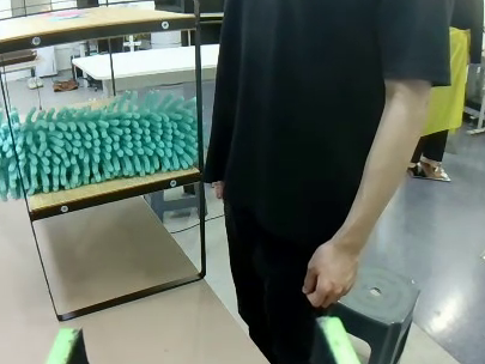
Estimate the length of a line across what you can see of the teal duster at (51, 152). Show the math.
Real span ≈ 9.4 cm
Endpoints: (46, 111), (57, 191)
Span in the image = sqrt((57 - 46)^2 + (191 - 111)^2) = 81 px
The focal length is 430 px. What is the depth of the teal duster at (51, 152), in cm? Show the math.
Depth = focal length * real span / span in the image = 430 * 9.4 / 81 = 49.9 cm
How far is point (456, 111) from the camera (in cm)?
226.1
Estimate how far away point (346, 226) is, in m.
0.53
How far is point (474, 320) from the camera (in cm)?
149.6
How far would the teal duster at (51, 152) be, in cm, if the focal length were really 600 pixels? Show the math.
Depth = focal length * real span / span in the image = 600 * 9.4 / 81 = 69.6 cm
